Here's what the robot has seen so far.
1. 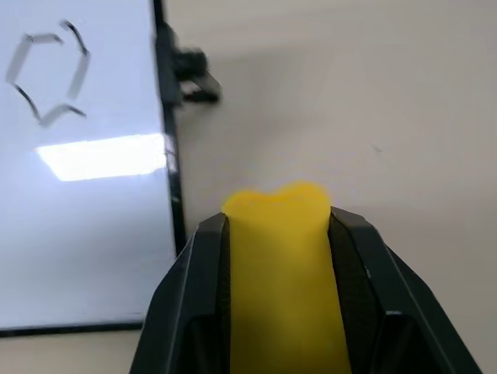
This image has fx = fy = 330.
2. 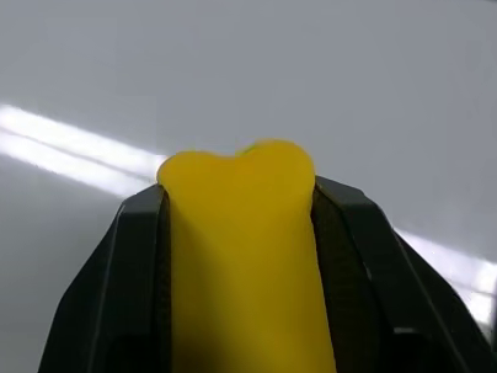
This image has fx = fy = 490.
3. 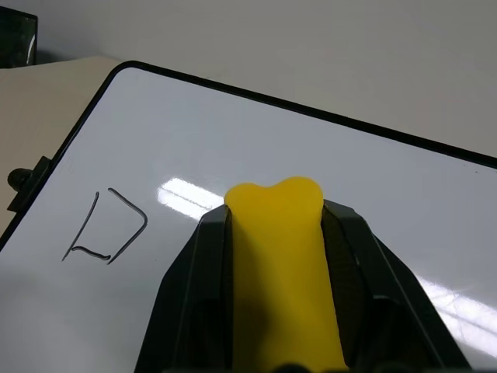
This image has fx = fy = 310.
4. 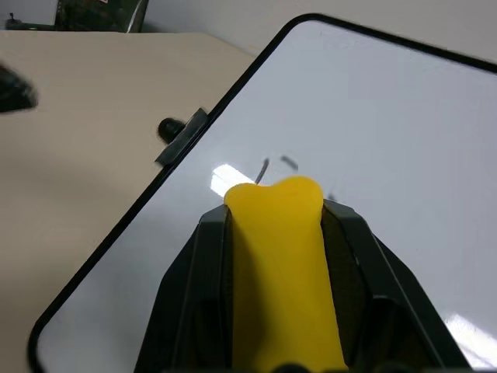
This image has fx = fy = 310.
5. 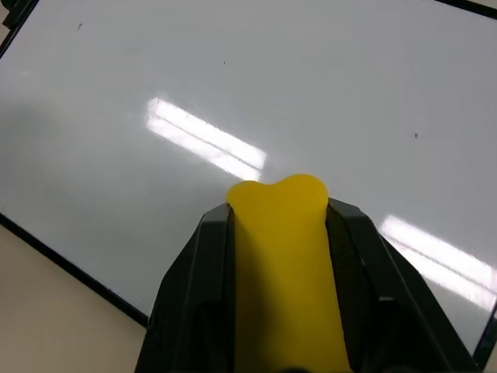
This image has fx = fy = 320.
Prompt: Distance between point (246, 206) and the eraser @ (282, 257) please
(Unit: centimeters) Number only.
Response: 1.8

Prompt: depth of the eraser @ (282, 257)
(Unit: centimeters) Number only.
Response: 8.8

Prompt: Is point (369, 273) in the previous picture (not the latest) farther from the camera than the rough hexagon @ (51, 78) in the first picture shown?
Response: No

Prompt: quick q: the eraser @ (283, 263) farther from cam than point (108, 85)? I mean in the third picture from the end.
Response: No

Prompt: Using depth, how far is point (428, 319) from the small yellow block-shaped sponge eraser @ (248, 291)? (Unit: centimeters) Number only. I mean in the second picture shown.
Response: 3.3

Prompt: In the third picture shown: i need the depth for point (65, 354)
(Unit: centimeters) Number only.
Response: 13.2

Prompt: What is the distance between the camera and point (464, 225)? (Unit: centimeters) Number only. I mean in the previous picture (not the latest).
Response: 10.1

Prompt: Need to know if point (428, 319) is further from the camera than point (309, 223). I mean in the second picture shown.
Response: No

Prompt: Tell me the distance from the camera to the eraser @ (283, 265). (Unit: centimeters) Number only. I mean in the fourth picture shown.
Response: 8.8

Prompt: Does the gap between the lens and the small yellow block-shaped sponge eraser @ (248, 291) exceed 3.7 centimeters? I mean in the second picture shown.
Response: Yes

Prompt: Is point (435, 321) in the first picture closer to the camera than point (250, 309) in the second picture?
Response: Yes

